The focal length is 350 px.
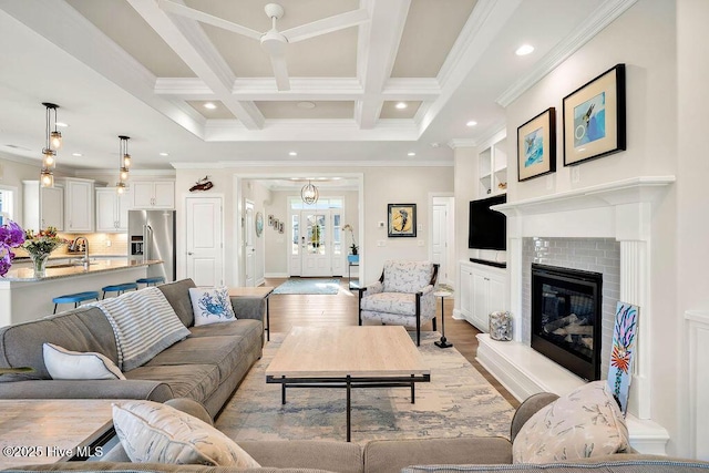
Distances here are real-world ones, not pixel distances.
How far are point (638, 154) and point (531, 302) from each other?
157 centimetres

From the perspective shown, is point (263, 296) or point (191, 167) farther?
point (191, 167)

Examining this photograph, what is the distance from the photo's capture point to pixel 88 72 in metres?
2.94

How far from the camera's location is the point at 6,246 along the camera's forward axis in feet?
4.25

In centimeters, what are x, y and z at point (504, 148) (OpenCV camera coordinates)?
(192, -112, 451)

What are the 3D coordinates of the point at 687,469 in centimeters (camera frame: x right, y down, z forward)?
(66, 46, 70)

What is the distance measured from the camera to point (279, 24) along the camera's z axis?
278 centimetres

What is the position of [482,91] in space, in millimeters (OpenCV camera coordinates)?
(1225, -1390, 3385)

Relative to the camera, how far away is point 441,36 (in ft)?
9.58

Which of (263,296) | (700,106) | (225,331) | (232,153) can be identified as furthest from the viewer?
(232,153)

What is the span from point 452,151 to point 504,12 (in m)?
3.63

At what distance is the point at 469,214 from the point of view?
16.9 feet

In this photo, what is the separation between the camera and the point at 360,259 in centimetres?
652

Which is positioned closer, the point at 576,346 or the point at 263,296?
the point at 576,346

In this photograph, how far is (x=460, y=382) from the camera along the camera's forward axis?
3004 millimetres

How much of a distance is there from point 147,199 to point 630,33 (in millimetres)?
7390

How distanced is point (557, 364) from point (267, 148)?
4.72 metres

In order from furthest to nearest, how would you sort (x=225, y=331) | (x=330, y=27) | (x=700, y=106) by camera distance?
(x=225, y=331) → (x=330, y=27) → (x=700, y=106)

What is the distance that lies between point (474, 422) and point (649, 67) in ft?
7.68

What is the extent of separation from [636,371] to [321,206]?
8952 millimetres

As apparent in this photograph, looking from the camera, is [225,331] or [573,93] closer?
[573,93]

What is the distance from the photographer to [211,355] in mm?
2385

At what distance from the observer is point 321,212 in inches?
408
